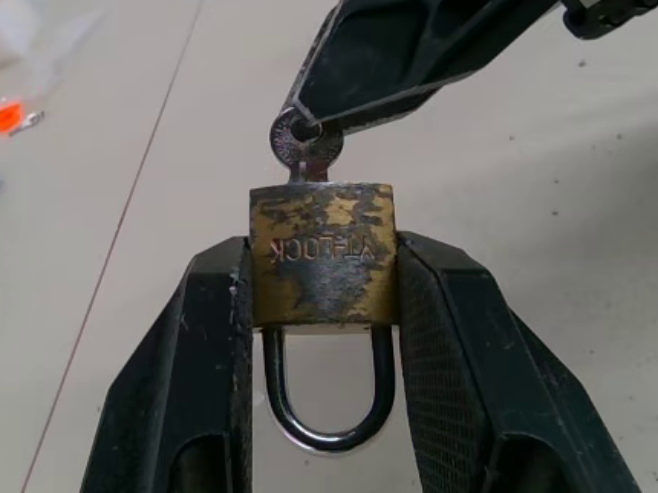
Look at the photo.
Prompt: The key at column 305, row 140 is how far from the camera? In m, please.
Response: 0.098 m

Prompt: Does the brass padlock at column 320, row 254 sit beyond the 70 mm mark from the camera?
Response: yes

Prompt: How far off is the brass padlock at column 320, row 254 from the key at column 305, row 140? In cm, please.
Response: 1.9 cm

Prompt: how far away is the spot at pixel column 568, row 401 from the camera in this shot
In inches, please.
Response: 2.6 in

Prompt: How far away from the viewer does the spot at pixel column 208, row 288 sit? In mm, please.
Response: 76 mm

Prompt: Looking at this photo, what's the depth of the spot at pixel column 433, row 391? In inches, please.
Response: 3.0 in

